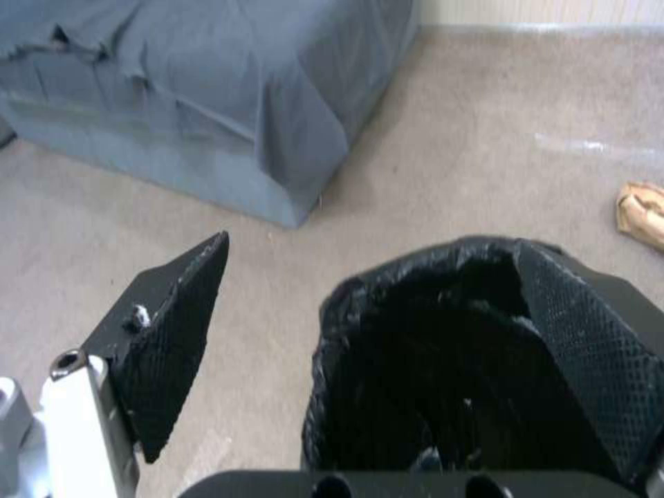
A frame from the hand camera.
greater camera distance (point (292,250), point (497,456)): Point (292,250)
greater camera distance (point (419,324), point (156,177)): Point (156,177)
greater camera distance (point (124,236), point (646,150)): Point (124,236)
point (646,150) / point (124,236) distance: 114.9 cm
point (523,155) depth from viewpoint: 70.6 cm
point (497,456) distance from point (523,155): 50.0 cm
